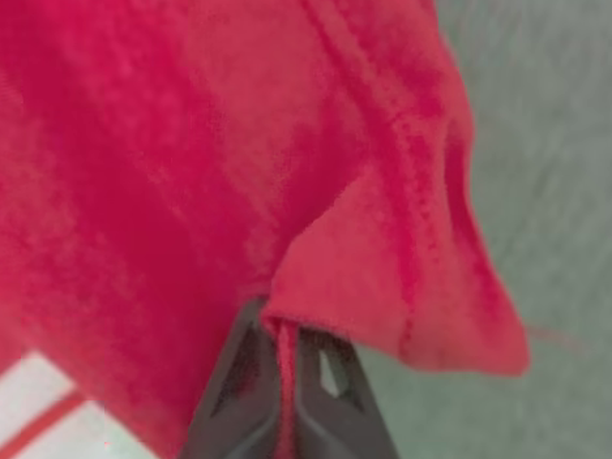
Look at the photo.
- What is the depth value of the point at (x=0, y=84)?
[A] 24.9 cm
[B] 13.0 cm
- [B] 13.0 cm
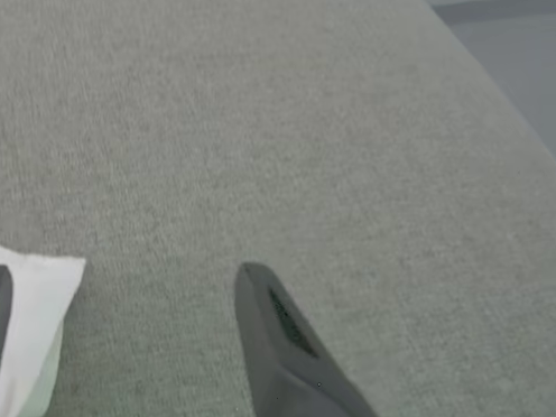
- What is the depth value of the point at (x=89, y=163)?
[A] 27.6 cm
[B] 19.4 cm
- [B] 19.4 cm
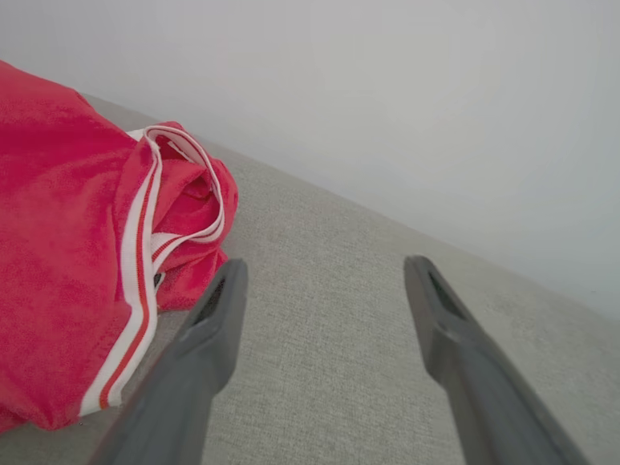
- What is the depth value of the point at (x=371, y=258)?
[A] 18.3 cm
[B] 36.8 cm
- [B] 36.8 cm
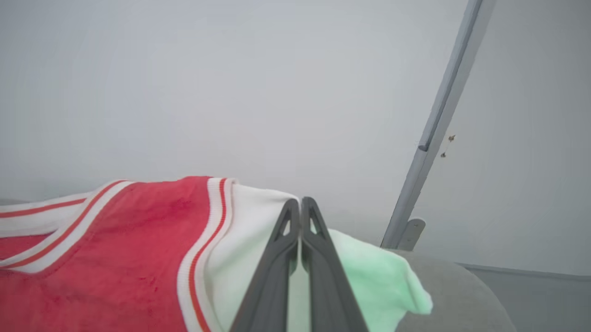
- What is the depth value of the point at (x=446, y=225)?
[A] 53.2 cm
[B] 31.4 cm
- [A] 53.2 cm
